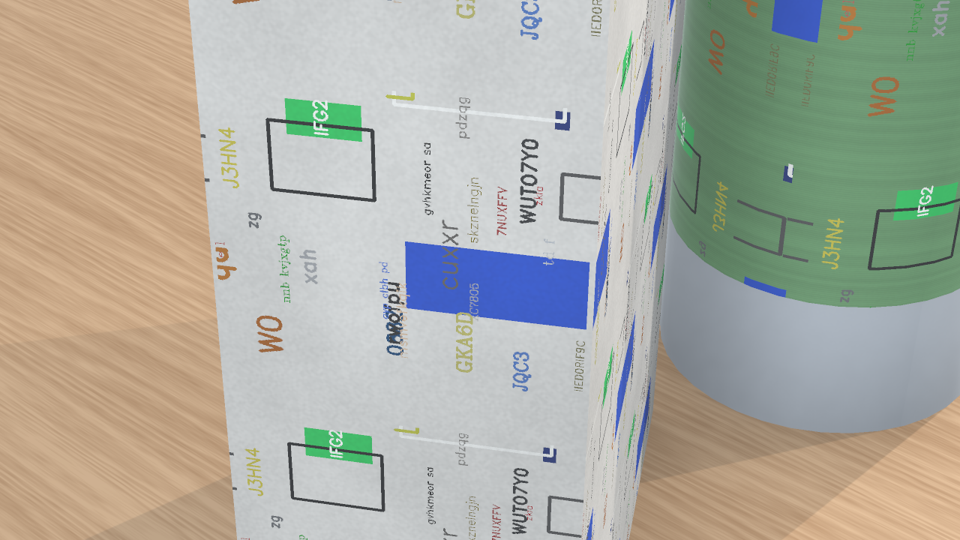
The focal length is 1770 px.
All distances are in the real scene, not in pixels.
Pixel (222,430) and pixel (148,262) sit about 3.4 inches from each other.
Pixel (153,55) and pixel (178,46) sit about 0.4 inches from each other.
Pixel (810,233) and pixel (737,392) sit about 2.2 inches from each other.
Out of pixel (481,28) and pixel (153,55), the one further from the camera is pixel (153,55).
